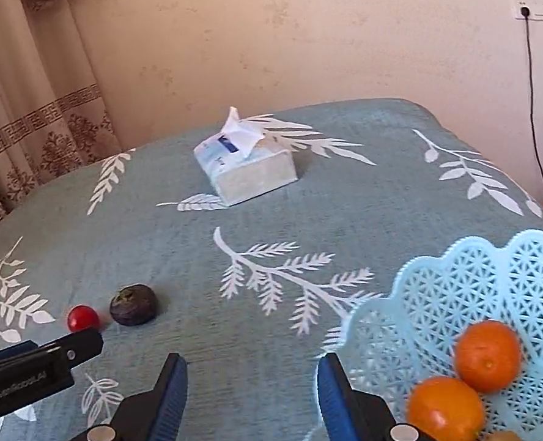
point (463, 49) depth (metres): 1.068
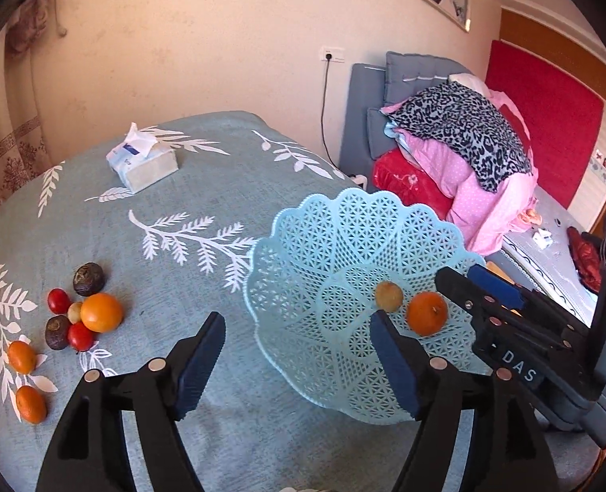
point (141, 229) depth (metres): 0.261
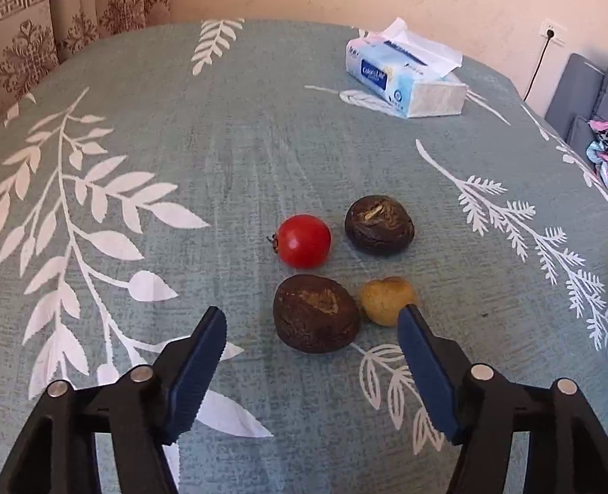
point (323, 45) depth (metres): 0.365
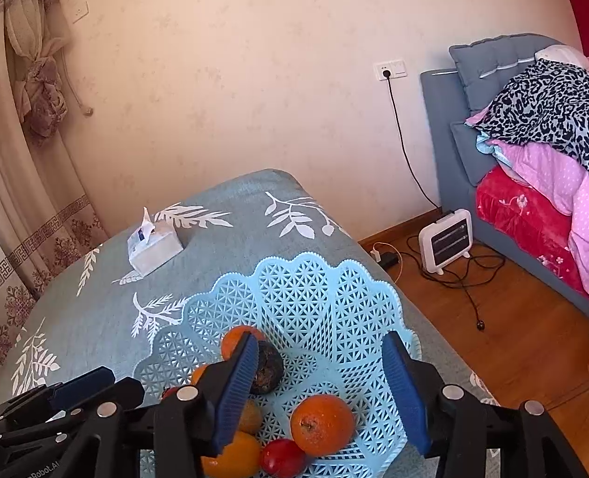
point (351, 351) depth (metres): 0.188
